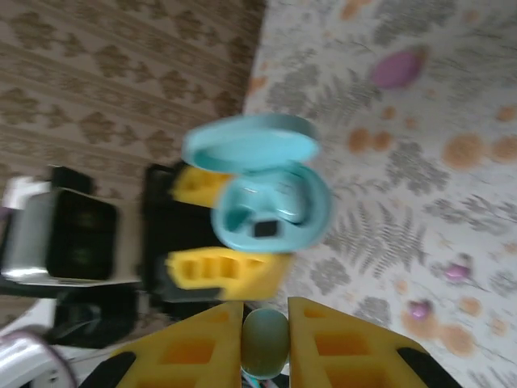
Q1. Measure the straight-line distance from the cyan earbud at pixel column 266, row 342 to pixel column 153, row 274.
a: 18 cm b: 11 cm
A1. b: 11 cm

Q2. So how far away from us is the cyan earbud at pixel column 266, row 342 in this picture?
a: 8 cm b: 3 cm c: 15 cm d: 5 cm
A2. a: 8 cm

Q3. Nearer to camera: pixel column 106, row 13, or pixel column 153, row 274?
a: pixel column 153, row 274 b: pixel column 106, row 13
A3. a: pixel column 153, row 274

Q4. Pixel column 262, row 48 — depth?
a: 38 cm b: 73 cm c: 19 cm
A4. b: 73 cm

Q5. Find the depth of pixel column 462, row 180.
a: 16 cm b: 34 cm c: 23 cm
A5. b: 34 cm

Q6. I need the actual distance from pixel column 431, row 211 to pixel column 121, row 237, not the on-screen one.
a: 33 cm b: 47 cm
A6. a: 33 cm

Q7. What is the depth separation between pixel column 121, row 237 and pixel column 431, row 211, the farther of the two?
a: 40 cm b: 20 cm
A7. b: 20 cm

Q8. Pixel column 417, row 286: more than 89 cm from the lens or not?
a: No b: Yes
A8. a: No

